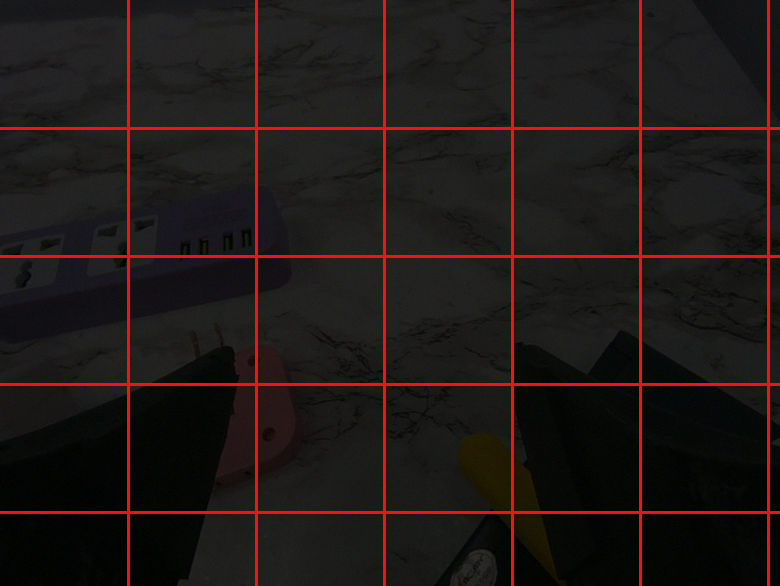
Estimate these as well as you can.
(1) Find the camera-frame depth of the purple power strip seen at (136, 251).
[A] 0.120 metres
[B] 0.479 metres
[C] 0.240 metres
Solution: C
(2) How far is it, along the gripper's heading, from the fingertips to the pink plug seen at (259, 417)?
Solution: 0.011 metres
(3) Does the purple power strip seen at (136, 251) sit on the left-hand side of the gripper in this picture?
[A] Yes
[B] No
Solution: A
